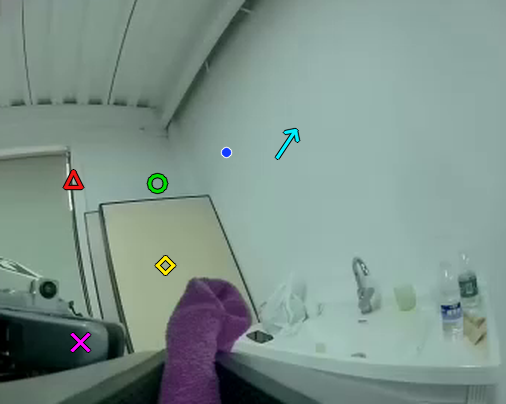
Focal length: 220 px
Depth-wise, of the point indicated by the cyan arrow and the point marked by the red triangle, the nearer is the point indicated by the cyan arrow.
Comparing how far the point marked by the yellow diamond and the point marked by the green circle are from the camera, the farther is the point marked by the green circle.
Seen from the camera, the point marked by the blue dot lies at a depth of 1.8 meters.
